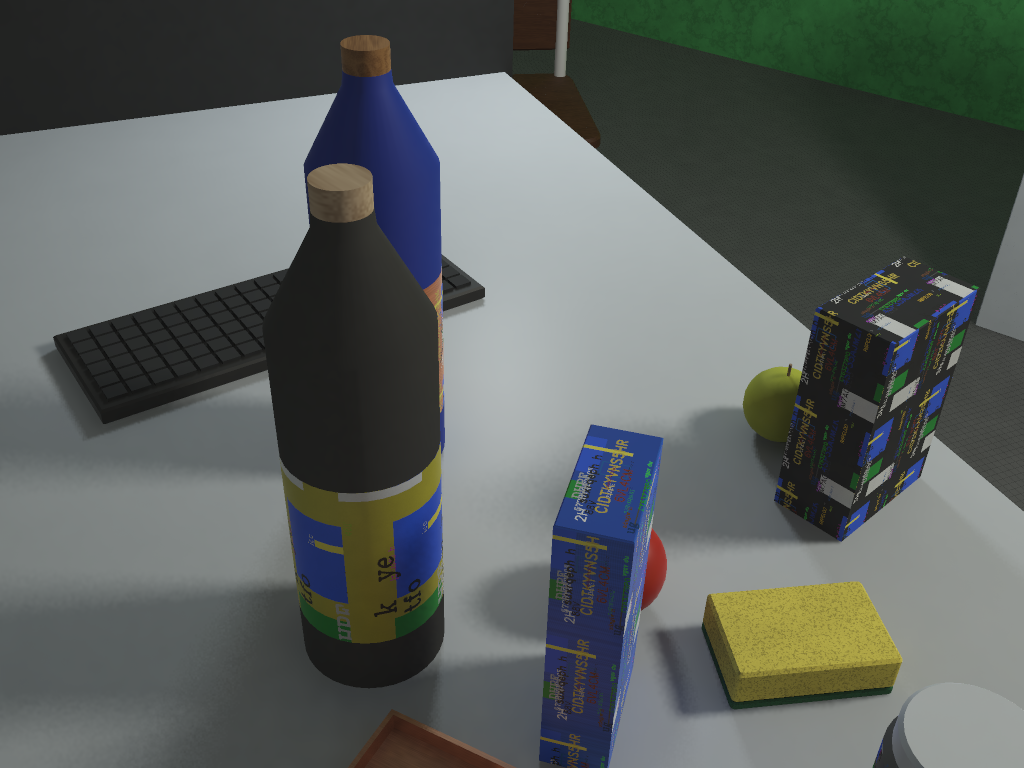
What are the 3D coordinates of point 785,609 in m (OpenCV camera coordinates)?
(0.168, 0.139, 0.661)

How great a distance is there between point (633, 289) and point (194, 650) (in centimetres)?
54.6

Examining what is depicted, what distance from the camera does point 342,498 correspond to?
0.56 metres

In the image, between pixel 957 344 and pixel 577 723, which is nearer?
pixel 577 723

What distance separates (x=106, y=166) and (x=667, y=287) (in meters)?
0.66

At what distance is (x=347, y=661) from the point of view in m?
0.63

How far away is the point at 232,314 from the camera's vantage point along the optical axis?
0.95 metres

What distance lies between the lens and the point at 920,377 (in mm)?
715

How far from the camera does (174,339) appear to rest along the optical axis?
920mm

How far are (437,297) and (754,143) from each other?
116.14 inches

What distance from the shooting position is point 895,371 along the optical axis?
67.8 centimetres

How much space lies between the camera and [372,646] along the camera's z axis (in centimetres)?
62.3

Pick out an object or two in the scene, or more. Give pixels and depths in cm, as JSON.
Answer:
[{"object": "box", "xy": [596, 594], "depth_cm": 51.8}, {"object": "bottle", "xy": [359, 440], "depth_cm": 53.5}]

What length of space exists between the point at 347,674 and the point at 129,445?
0.976 feet

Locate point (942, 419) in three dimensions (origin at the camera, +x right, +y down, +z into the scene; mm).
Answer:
(918, 76, 2294)

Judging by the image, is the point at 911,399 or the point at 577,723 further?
the point at 911,399

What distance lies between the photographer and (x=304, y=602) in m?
0.63

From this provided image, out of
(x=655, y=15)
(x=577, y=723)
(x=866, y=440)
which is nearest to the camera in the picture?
(x=577, y=723)
